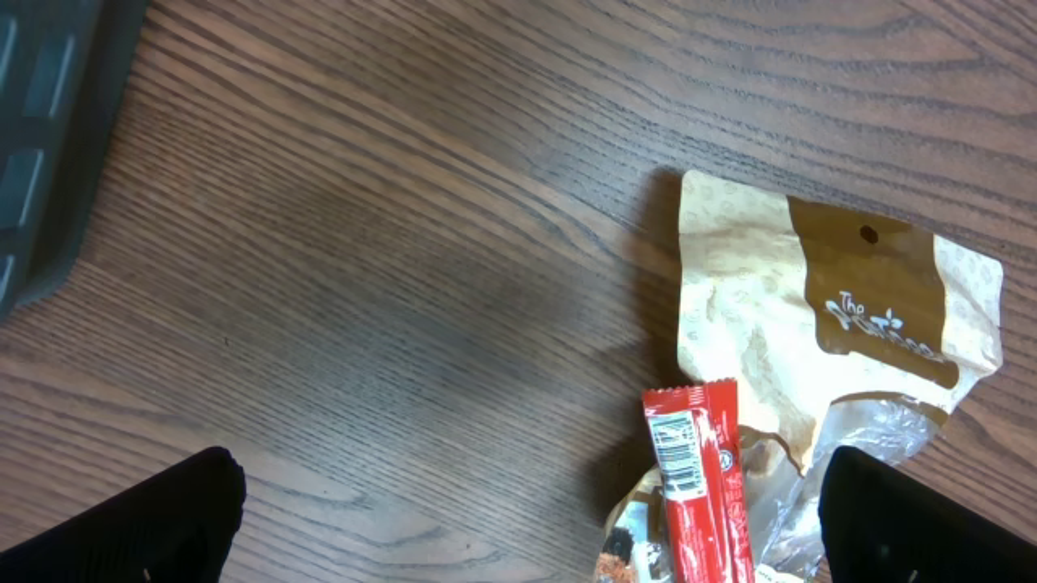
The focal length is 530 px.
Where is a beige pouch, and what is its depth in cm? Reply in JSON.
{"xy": [840, 306], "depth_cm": 18.7}
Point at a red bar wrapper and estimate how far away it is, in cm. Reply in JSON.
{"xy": [689, 412], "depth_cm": 18.8}
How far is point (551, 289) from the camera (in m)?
0.222
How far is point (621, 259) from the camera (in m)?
0.220
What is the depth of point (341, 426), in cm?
23.3
